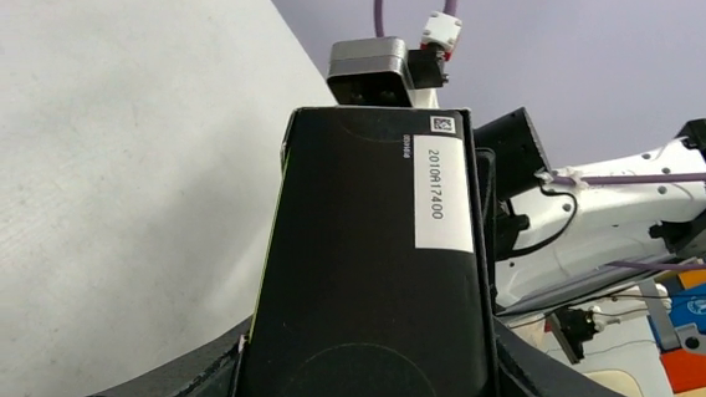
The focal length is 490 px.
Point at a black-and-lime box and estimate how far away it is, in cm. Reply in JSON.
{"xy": [366, 395], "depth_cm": 9.2}
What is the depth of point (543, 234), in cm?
41.6
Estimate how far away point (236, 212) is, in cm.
48.4
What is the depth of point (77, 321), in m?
0.316
